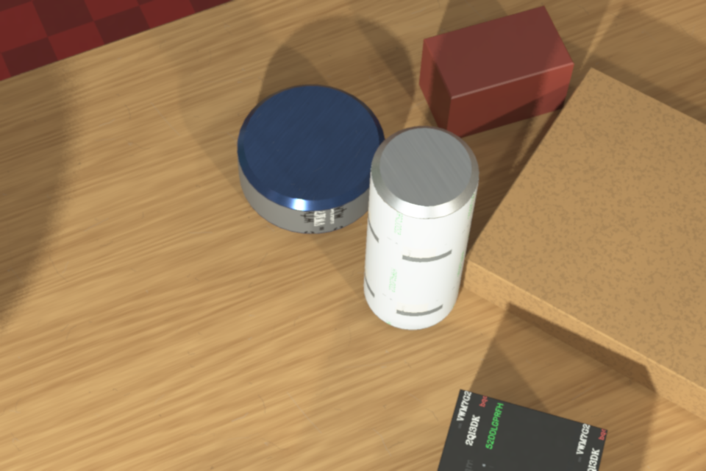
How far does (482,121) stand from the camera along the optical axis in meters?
0.91

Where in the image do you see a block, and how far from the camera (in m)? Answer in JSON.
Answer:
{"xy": [495, 73], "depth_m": 0.882}

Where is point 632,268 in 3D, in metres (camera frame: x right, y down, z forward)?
(0.153, 0.018, 0.841)

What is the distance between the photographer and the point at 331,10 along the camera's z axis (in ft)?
3.15

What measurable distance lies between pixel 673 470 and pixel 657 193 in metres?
0.16

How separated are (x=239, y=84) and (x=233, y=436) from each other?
0.748 ft

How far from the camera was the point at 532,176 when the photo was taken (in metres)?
0.87

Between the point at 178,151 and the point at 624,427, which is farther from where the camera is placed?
the point at 178,151

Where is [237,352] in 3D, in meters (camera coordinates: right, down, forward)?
(-0.064, 0.064, 0.847)

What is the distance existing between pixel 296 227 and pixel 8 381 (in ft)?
0.59

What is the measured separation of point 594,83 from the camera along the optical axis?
90.0 cm

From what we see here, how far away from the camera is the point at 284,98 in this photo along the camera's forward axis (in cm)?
88.6

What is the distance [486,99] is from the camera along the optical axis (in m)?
0.89

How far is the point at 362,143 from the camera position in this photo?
873 millimetres

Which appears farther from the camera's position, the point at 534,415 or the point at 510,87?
the point at 510,87

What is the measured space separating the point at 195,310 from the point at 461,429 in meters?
0.18

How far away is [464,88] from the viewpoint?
0.88 m

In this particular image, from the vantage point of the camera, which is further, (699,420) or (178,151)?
(178,151)
